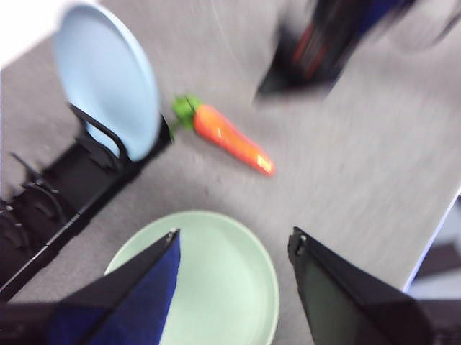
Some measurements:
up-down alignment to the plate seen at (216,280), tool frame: 0.177 m down
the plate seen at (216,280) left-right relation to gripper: left
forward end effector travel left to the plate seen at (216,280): 0.204 m
